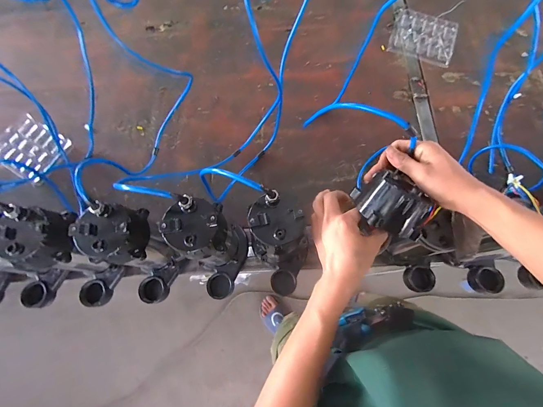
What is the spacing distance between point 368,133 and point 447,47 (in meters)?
0.371

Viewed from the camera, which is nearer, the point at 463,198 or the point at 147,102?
the point at 463,198

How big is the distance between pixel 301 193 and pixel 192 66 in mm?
489

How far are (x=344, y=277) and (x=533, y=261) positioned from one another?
226 millimetres

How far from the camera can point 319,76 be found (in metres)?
0.776

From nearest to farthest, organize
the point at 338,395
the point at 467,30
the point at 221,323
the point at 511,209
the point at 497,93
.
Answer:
1. the point at 511,209
2. the point at 338,395
3. the point at 497,93
4. the point at 467,30
5. the point at 221,323

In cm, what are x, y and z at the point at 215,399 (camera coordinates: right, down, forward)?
(-25.9, 90.6, 127.3)

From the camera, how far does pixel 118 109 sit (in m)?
0.754

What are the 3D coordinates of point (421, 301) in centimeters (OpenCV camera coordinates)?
(71.9, 47.0, 132.4)

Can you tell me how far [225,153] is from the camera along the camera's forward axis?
720 mm

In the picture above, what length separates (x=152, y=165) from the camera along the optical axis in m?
0.690

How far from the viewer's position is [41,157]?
2.316ft

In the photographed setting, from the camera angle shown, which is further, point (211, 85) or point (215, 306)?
point (215, 306)

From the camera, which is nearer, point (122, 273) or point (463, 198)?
point (463, 198)

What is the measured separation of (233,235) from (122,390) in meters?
1.261

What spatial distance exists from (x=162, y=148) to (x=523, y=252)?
0.730 metres

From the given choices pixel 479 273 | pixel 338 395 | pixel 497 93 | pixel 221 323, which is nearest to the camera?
pixel 338 395

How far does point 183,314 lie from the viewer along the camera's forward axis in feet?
4.491

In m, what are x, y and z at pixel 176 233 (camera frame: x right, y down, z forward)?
(-0.141, 0.044, 0.409)

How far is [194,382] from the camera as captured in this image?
1.300 meters

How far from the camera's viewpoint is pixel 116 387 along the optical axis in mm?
1330

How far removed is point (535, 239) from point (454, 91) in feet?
1.887

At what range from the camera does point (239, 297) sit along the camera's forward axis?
4.620 ft
